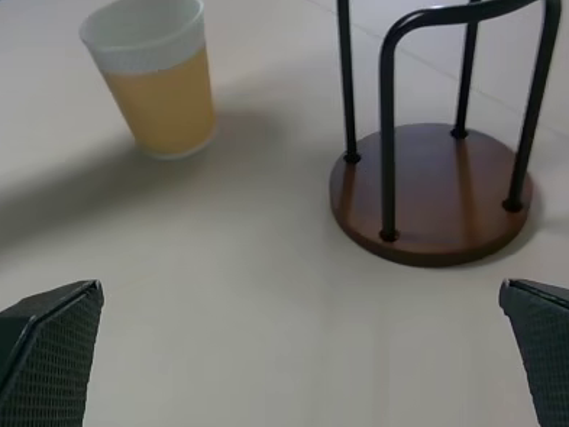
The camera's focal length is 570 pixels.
point (433,126) depth value: 34.0 cm
farthest of point (540,233) and point (556,364): point (540,233)
point (175,100) camera distance: 34.1 cm
camera range to point (191,94): 34.4 cm
distance between point (416,242) and point (540,233): 6.0 cm
point (416,242) observed depth: 27.6 cm
point (57,395) z distance from camera: 7.6 cm
